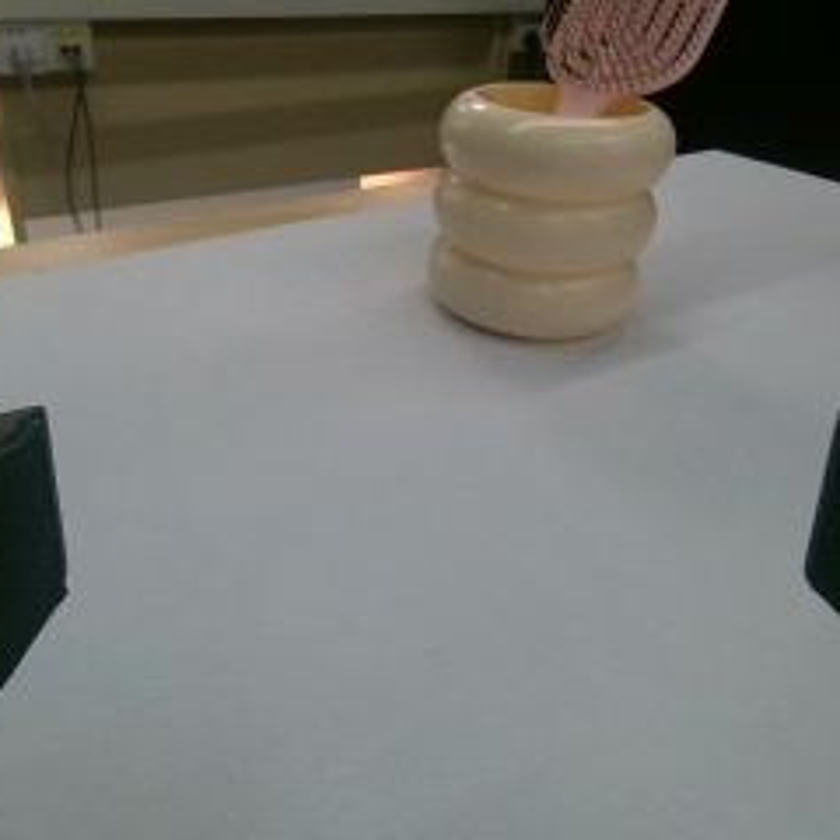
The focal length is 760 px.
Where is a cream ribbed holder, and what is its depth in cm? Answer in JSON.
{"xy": [547, 211], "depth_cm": 32.2}
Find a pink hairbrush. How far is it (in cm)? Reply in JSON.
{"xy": [624, 43], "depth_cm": 33.0}
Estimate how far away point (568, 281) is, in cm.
33.8
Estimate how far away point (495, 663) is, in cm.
20.1
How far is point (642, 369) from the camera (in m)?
0.341
